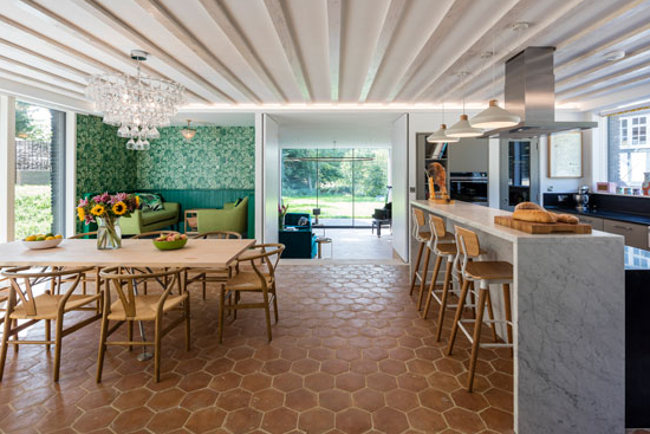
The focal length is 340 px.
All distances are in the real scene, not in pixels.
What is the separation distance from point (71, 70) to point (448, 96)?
16.3ft

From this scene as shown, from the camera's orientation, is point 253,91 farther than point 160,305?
Yes

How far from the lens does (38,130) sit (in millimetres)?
5730

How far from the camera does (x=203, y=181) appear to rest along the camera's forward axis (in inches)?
326

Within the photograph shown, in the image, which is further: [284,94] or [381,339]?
[284,94]

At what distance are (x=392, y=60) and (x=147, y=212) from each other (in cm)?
590

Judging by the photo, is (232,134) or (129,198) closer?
(129,198)

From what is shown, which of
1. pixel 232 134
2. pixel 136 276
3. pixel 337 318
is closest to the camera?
pixel 136 276

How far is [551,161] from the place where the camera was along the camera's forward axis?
570 centimetres

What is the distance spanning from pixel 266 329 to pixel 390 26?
2894mm

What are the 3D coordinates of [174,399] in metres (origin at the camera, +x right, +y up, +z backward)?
(-0.95, -1.15, -2.21)

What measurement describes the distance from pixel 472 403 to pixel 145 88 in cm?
408

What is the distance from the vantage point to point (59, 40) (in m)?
3.38

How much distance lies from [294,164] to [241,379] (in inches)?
377

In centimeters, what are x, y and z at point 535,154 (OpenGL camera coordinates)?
(354, 105, -567)

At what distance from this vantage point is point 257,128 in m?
5.97

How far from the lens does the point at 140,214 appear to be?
260 inches

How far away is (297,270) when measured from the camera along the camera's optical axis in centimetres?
545

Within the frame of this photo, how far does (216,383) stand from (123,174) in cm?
683

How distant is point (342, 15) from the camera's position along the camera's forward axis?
283cm

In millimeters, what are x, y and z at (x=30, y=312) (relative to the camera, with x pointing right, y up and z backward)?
(-2044, -665, -2453)

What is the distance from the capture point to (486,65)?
3764 millimetres

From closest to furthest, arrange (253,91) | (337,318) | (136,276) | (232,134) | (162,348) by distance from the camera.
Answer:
1. (136,276)
2. (162,348)
3. (337,318)
4. (253,91)
5. (232,134)
